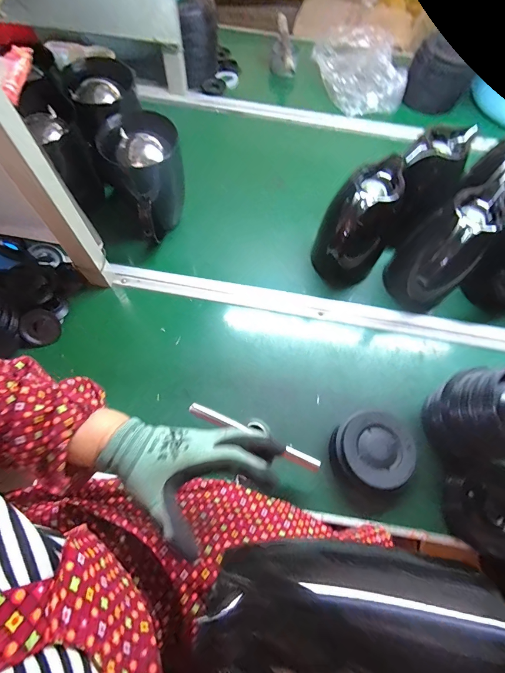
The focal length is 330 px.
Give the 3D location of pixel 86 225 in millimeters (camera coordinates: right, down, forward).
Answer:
(-265, -177, 525)

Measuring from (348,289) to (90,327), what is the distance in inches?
20.02

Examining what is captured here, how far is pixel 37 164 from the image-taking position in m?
0.42

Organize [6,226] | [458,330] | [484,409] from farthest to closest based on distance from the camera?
[458,330], [6,226], [484,409]

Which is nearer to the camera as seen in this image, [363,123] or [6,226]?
[6,226]

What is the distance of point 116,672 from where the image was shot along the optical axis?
0.712ft

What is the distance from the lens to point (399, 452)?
0.49m

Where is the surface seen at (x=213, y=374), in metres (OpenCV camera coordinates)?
(-0.067, 0.065, 0.566)

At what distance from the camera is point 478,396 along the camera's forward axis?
44.3 cm

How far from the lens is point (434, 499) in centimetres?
49.7

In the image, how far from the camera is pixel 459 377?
48.6 centimetres

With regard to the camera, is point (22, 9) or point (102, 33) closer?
point (22, 9)

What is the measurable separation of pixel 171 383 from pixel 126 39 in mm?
819

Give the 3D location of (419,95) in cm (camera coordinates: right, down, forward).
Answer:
(43.7, -63.1, 86.2)

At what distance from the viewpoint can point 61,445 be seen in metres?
0.30

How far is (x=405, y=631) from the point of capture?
22.2 cm

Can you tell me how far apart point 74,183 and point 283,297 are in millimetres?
451

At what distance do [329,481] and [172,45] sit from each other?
3.203ft

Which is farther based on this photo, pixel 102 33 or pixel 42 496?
pixel 102 33

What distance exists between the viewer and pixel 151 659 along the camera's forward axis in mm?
242

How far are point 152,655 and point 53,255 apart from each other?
626 millimetres

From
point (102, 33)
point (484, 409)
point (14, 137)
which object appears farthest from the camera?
point (102, 33)

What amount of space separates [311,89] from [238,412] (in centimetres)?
96.3
